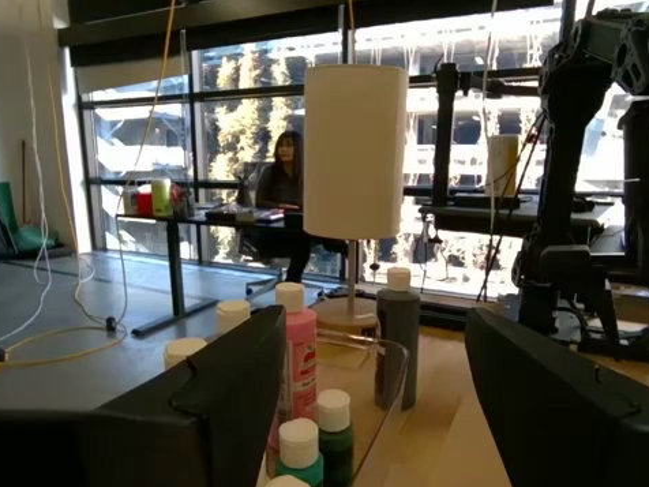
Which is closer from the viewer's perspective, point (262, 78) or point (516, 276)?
point (516, 276)

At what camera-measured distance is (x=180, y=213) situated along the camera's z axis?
2.478 metres

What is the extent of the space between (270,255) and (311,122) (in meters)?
2.223

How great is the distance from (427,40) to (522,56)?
0.677 meters

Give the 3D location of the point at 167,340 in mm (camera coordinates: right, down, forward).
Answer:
(-958, 588, 2692)

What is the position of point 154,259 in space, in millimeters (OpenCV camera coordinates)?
(-1746, 168, 4569)

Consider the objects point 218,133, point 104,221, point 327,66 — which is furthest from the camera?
point 104,221

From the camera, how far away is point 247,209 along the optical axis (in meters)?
2.465

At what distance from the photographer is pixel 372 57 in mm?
3388

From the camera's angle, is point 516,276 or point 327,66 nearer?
point 327,66

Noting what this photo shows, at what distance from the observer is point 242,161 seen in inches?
152.79

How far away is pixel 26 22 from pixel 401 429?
5205mm

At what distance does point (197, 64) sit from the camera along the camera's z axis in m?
3.892

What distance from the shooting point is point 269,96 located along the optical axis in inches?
144.16

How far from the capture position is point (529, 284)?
0.674m

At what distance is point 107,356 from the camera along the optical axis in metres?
2.480

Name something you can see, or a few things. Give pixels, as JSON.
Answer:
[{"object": "person", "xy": [282, 169]}]

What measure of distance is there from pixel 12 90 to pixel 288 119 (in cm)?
273.4
